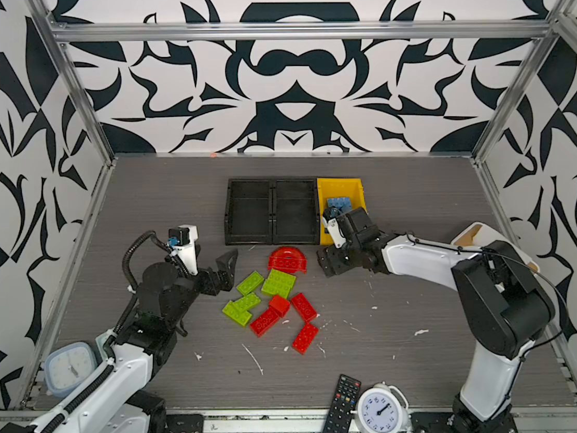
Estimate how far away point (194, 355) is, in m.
0.86
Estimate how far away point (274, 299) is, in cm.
93.1
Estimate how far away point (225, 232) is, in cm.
99.6
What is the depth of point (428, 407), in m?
0.79
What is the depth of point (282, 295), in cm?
92.6
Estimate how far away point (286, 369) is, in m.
0.84
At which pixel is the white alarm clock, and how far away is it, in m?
(382, 414), 0.755 m
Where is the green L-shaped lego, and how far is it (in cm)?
(240, 310), 89.1 cm
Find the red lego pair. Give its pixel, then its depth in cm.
(278, 307), 90.4 cm
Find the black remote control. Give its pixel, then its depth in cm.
(348, 390), 80.1 cm
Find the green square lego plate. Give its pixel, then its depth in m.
(277, 283), 0.948 m
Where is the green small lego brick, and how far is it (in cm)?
(255, 279), 96.9 cm
